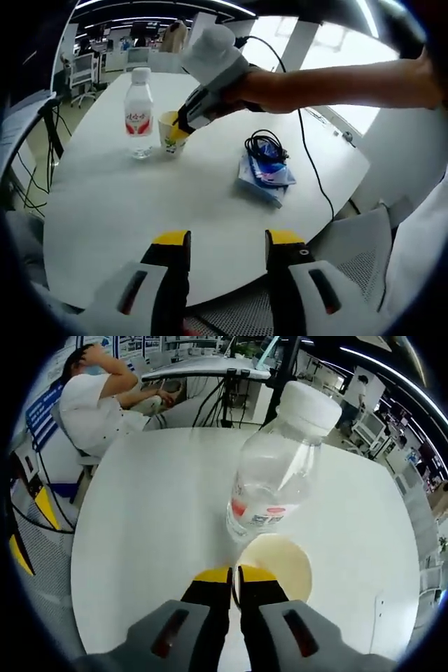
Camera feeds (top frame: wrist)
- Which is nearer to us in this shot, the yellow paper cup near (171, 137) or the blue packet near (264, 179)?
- the yellow paper cup
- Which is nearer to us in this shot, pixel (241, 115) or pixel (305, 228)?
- pixel (305, 228)
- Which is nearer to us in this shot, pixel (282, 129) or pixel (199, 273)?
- pixel (199, 273)
